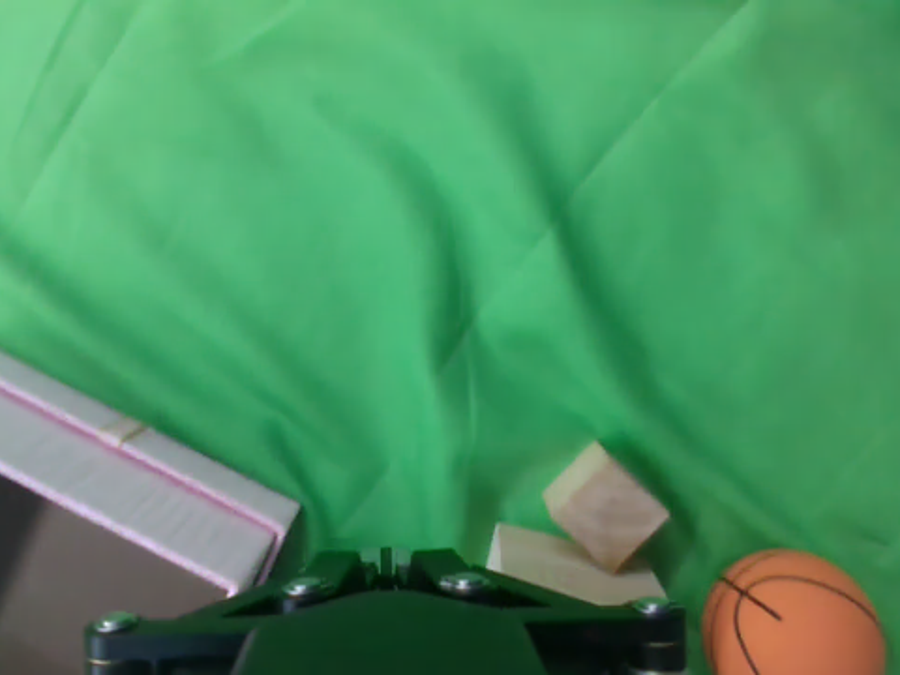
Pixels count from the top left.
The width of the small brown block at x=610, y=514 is 37 millimeters.
